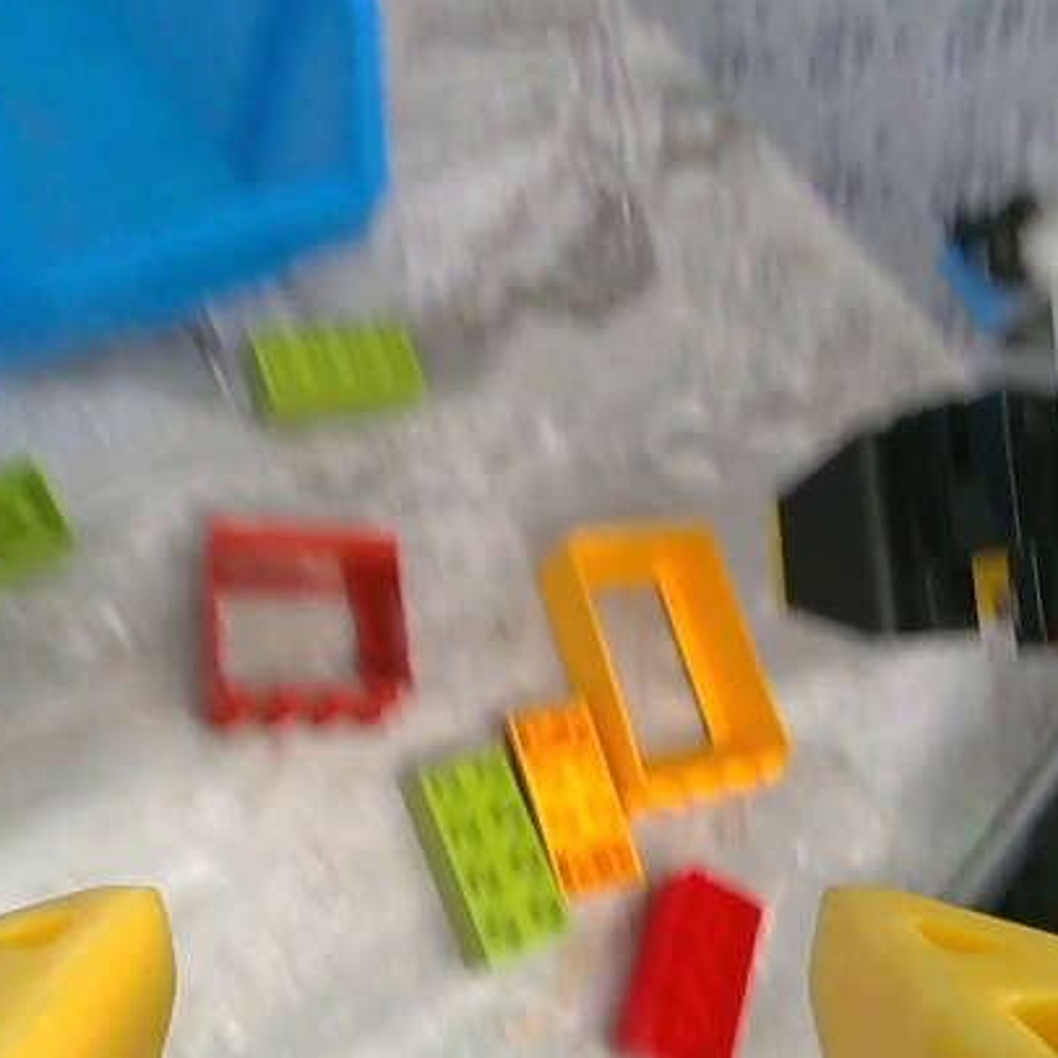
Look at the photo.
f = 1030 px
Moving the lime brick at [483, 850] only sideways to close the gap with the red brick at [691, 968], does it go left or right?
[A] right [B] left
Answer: A
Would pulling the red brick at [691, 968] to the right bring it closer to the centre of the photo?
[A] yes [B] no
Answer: B
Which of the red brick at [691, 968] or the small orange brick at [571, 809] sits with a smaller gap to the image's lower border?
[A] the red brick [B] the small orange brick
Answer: A
